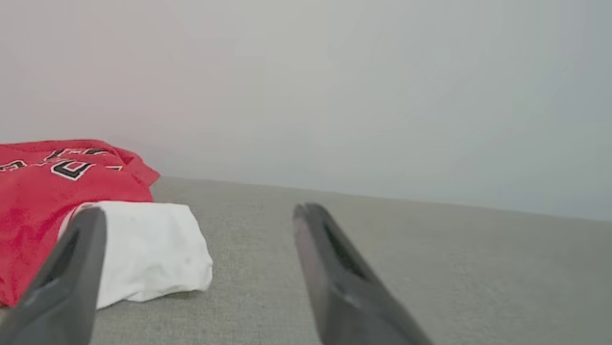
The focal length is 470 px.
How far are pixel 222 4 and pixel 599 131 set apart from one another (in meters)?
0.590

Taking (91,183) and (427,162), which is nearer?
(91,183)

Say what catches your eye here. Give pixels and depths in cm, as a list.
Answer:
- garment (22, 208): 34.4 cm

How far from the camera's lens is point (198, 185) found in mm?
513

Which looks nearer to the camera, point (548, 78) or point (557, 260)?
point (557, 260)

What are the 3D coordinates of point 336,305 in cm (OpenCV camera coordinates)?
(0.5, 2.2, 8.2)

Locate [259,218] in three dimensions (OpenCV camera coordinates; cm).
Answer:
(-4.5, 4.5, 46.2)

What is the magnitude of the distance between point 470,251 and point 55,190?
376mm

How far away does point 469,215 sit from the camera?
55.0 cm

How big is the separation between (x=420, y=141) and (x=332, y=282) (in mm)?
677

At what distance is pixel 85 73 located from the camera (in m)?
0.590

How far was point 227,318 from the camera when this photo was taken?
32.9cm

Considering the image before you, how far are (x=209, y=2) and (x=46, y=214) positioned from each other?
0.357 metres

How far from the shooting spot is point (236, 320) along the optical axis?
32.9 centimetres

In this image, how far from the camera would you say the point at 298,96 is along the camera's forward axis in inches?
26.26

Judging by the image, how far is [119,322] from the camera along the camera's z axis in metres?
0.305

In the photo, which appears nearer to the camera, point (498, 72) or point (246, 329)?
point (246, 329)

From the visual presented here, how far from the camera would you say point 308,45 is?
2.086 ft
